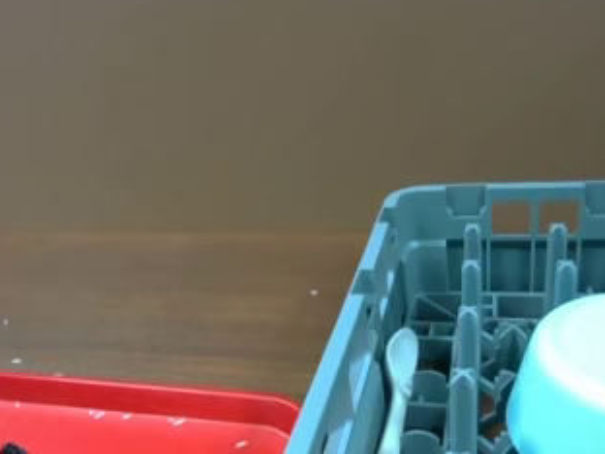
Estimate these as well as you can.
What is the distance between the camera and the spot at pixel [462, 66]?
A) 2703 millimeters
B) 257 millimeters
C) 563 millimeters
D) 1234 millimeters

C) 563 millimeters

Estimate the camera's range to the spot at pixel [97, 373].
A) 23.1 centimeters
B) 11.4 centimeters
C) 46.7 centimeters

C) 46.7 centimeters

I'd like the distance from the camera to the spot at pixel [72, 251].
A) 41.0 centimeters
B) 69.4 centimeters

B) 69.4 centimeters

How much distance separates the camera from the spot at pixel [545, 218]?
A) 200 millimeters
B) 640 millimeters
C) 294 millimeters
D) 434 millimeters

D) 434 millimeters

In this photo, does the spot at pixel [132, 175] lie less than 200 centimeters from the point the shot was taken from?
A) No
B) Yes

B) Yes

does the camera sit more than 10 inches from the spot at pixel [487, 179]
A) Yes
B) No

A) Yes

